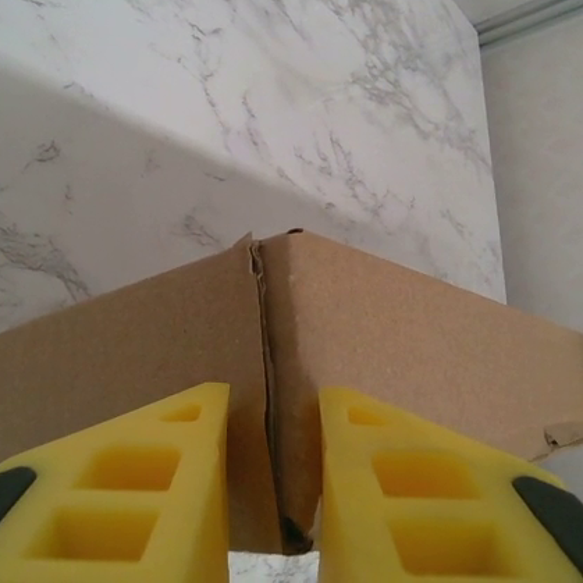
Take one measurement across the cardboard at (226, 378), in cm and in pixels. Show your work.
Physical span ≈ 5.5 cm
Edges: (184, 266), (292, 549)
Span in the image = √((292 − 184)² + (549 − 266)²) = 303 px
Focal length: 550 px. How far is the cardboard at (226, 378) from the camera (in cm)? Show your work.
Depth = focal length × physical span / span in the image = 550 × 5.5 / 303 = 10.0 cm
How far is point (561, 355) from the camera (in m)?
0.241
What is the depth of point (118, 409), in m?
0.117
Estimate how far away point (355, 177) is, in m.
0.453
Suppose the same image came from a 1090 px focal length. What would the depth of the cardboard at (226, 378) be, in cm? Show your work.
Depth = focal length × physical span / span in the image = 1090 × 5.5 / 303 = 19.8 cm
